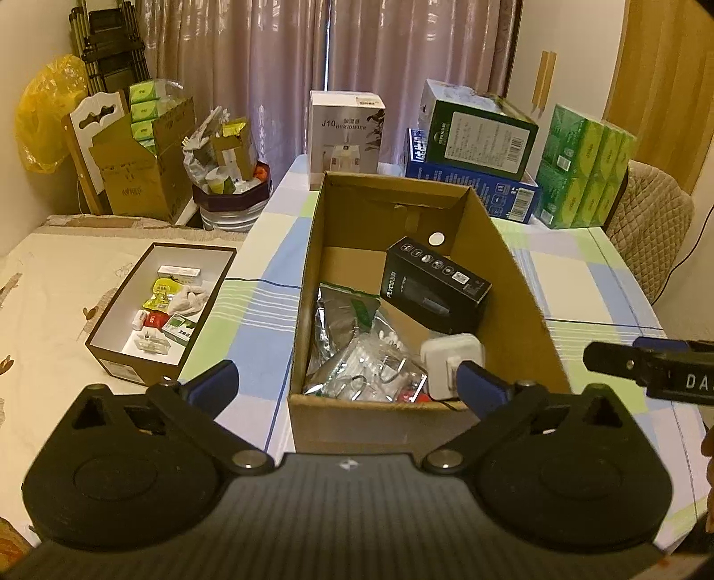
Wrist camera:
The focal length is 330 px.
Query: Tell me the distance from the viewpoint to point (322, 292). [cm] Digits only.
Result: 41.2
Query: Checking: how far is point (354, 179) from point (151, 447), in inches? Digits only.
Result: 16.8
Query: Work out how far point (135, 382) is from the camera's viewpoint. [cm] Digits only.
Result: 57.6
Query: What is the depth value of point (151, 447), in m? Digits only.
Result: 0.056
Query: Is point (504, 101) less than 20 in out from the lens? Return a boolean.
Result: false
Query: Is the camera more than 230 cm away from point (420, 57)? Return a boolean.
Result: false
